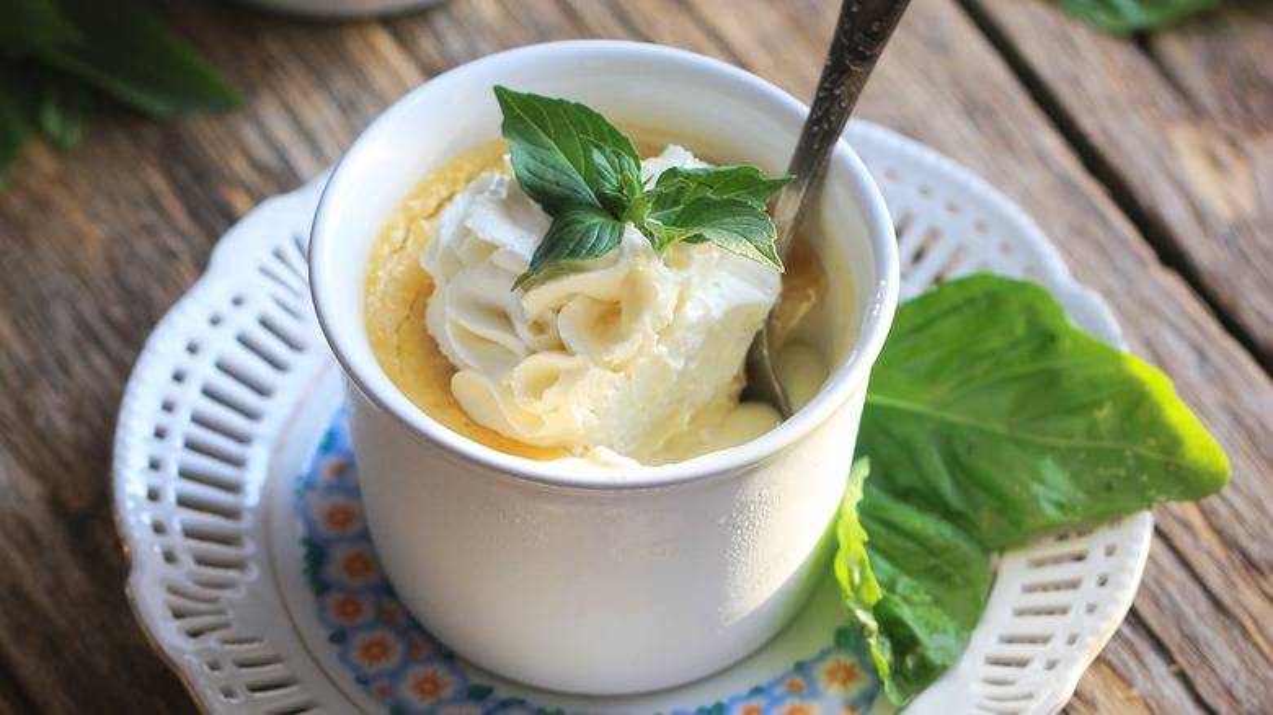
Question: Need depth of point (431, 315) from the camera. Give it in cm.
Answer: 32.9 cm from the camera.

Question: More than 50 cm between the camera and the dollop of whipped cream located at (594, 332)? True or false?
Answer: False.

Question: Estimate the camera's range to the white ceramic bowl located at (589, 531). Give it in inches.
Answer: Maybe 11.8 in.

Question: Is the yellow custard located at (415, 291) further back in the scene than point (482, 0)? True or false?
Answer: False.

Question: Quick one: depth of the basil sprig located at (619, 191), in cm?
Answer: About 31.6 cm.

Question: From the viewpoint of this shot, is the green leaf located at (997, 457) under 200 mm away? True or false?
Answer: False.

